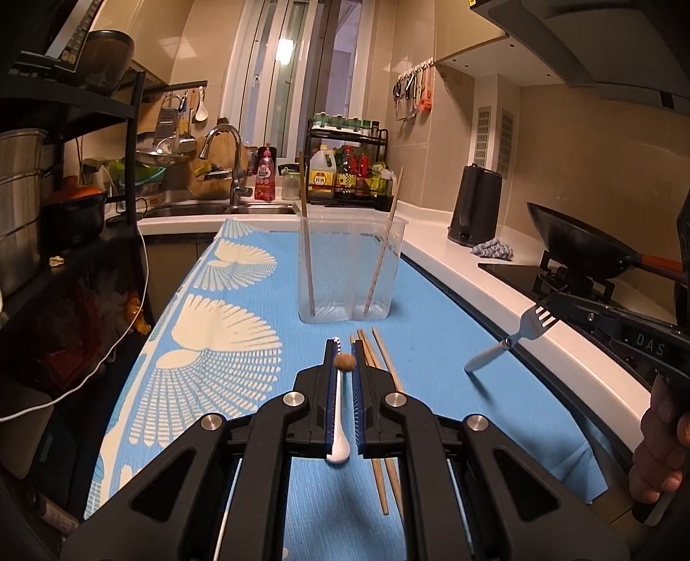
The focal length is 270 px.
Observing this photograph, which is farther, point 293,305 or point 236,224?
point 236,224

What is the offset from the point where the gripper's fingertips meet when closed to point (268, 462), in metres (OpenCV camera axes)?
(-0.019, 0.009, -0.079)

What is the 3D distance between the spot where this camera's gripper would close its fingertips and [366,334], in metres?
0.24

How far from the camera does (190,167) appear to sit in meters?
1.06

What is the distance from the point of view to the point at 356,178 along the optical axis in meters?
1.20

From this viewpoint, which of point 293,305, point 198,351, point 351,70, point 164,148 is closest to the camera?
point 198,351

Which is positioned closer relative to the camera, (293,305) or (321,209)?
(293,305)

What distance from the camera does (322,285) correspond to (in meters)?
0.37

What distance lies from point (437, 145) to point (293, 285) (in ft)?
2.75

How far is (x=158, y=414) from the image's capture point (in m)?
0.18

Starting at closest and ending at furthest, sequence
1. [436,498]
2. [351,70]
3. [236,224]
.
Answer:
[436,498] → [236,224] → [351,70]

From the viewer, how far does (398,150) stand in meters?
1.14

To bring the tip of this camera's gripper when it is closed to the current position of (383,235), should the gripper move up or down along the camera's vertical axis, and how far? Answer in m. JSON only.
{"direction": "up", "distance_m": 0.098}

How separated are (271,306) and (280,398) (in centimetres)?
34.0

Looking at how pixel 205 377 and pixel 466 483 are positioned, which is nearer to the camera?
pixel 466 483

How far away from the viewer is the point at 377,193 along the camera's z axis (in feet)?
3.95

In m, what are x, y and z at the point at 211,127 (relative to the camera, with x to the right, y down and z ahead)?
(-0.667, -0.765, 1.040)

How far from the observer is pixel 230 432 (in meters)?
0.07

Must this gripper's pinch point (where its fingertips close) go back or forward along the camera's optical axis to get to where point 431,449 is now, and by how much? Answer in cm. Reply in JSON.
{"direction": "back", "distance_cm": 7.4}

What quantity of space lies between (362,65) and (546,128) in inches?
41.00

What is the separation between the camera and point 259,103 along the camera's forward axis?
1.15m

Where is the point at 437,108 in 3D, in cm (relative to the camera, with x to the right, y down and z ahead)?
(36.7, -68.5, 85.0)

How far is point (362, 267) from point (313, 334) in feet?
0.38

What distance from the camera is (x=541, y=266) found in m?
0.57

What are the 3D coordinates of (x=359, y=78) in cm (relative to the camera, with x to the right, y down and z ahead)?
(8.0, -114.4, 117.9)

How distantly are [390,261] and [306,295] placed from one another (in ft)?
0.43

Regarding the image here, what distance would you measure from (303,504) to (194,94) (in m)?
1.53
